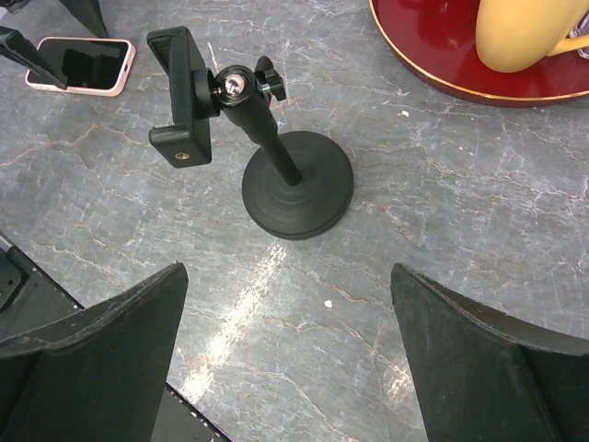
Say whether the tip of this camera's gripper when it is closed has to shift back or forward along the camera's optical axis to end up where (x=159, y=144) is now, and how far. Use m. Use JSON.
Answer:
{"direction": "forward", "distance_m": 0.035}

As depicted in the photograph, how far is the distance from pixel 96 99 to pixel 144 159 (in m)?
0.122

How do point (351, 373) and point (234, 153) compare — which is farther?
point (234, 153)

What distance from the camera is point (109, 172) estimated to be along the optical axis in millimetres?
422

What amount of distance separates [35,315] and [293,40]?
42.3 cm

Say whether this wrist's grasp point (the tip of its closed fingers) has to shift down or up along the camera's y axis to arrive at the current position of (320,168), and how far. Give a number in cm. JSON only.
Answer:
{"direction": "up", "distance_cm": 7.3}

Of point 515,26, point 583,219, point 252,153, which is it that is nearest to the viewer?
point 515,26

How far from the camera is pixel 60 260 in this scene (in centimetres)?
40.7

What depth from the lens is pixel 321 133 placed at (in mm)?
376

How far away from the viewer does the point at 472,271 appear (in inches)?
12.29

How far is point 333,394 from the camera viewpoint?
1.022ft

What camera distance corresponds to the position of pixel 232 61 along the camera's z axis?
0.424 m

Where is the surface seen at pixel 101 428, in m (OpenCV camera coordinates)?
(-0.044, 0.048, 0.083)

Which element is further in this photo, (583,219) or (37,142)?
(37,142)

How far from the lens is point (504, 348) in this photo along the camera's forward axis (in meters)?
0.070

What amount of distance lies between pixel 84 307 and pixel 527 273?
0.437 m

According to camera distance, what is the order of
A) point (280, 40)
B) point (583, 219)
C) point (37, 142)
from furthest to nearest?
point (37, 142)
point (280, 40)
point (583, 219)

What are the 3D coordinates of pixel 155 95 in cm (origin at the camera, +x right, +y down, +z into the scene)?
(-16.8, -15.4, 43.7)

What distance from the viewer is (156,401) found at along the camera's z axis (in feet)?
0.382

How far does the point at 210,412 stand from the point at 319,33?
41.3 centimetres

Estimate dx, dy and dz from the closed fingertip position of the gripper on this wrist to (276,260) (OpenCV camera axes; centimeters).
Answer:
(-1.4, 1.7, 20.4)

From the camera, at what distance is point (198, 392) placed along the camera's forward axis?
0.337 m

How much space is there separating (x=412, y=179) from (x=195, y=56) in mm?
226

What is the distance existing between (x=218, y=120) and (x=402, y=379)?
12.72 inches

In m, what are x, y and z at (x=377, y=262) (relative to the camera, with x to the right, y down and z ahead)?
(0.078, 0.038, 0.331)

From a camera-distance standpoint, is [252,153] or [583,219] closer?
[583,219]

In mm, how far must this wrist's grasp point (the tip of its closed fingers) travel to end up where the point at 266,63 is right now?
144
